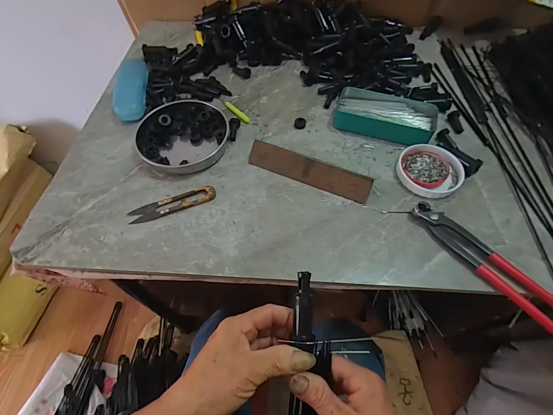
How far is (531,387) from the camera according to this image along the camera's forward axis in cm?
74.0

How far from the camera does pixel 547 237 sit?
386 mm

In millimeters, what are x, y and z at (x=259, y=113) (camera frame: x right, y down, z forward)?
(-30, -166, 523)

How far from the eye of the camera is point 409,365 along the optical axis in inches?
39.26

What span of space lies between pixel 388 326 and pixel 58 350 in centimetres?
116.6

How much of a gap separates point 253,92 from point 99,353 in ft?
3.343

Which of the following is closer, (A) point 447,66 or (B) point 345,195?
(B) point 345,195

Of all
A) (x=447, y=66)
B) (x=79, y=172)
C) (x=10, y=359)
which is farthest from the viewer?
(x=10, y=359)

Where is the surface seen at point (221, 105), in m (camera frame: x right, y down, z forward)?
(-0.100, -0.183, 0.535)

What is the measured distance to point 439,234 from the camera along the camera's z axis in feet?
1.253

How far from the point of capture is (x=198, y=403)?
23.0cm

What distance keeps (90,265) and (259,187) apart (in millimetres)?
237

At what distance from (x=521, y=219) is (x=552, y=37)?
40.5cm

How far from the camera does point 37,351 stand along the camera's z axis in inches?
41.07

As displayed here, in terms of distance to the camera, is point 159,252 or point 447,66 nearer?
point 159,252

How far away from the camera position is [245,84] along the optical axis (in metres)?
0.573

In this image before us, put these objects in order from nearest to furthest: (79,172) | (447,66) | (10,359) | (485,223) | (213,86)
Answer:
(485,223)
(79,172)
(213,86)
(447,66)
(10,359)

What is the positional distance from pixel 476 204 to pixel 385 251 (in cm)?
16.2

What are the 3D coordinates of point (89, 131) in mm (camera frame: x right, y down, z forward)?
(-317, -128, 505)

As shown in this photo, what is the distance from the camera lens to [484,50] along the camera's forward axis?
631 mm

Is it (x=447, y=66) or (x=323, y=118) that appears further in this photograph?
(x=447, y=66)

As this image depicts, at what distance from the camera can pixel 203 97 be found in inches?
21.06

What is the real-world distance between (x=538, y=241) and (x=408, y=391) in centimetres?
80.9
